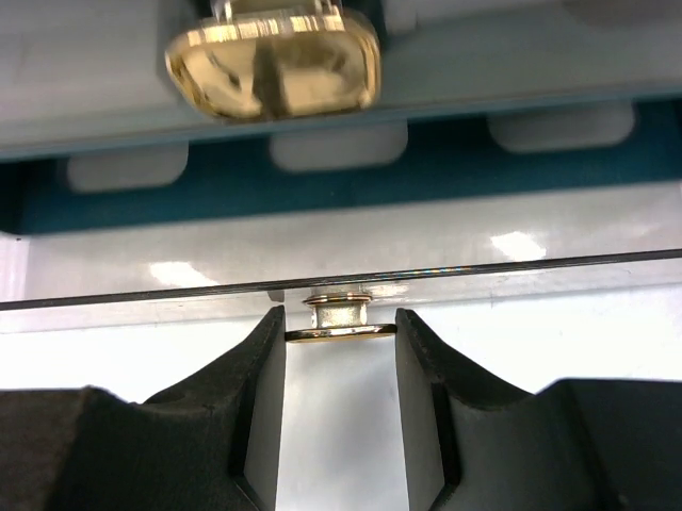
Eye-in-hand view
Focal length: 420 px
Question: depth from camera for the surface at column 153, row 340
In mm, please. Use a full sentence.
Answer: In camera coordinates, the surface at column 153, row 340 has a depth of 196 mm.

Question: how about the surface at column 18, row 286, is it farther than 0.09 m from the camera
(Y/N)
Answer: Y

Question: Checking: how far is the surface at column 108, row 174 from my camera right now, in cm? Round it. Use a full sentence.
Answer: The estimated depth of the surface at column 108, row 174 from the camera is 21 cm.

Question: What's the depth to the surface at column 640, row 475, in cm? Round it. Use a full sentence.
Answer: In camera coordinates, the surface at column 640, row 475 has a depth of 3 cm.

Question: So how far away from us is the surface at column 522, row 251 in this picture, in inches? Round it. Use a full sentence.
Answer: The camera is separated from the surface at column 522, row 251 by 8 in.

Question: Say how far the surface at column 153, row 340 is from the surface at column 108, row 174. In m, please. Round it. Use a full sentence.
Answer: The Euclidean distance from the surface at column 153, row 340 to the surface at column 108, row 174 measures 0.09 m.

